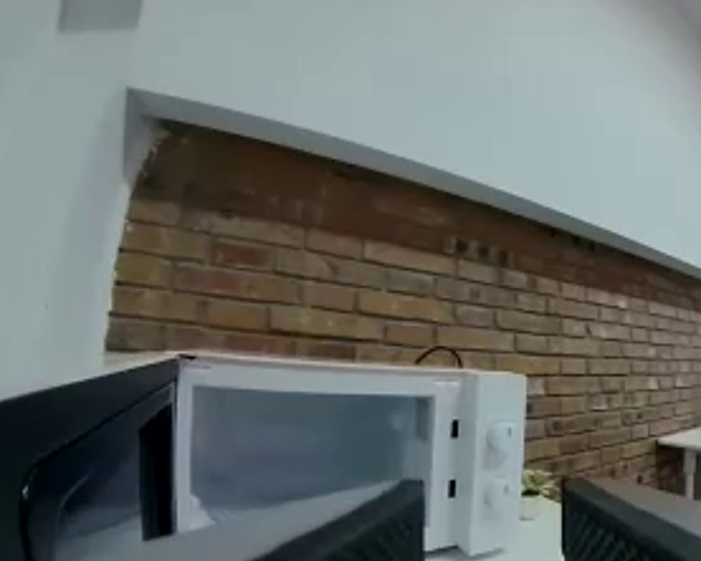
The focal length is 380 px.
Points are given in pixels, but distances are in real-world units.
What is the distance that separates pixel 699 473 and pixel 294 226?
149.6cm

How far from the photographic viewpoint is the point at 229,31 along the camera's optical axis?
27.25 inches

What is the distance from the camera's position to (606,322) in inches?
40.29

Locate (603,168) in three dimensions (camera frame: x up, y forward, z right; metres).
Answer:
(0.352, 0.932, 0.721)

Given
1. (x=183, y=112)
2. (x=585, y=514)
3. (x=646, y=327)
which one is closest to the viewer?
(x=585, y=514)

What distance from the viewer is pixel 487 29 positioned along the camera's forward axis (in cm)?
87.7

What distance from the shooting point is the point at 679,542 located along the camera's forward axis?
0.152ft

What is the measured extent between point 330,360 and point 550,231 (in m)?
0.733

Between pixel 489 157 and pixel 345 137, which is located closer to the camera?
pixel 345 137

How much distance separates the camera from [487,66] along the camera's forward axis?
0.853 meters

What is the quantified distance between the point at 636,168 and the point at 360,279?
0.982 meters

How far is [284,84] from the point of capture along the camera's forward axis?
28.04 inches

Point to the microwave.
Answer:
(317,446)

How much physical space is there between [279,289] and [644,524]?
77.7 centimetres

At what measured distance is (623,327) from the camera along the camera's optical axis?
3.426ft

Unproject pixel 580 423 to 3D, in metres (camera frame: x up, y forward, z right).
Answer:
(-0.435, 0.934, 0.651)

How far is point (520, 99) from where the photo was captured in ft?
2.854

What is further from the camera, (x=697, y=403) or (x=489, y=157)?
(x=697, y=403)
